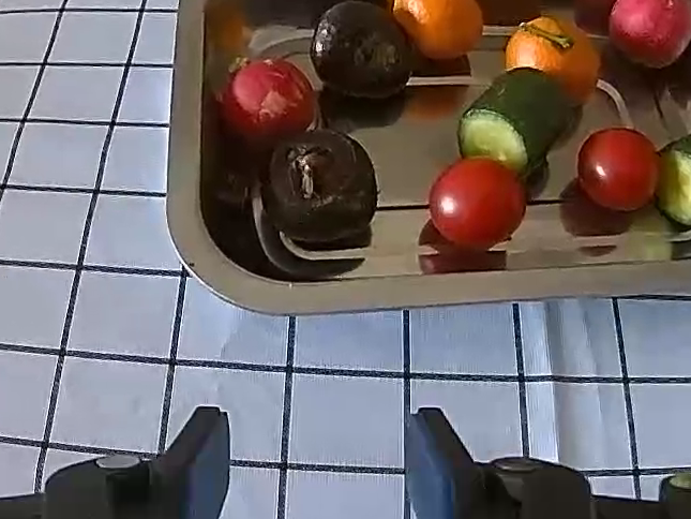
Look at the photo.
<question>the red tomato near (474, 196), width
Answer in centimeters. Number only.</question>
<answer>3.6</answer>
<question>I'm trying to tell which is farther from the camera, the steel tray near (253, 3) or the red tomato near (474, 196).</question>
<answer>steel tray</answer>
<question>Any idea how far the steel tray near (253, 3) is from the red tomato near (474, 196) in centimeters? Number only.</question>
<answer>13.9</answer>
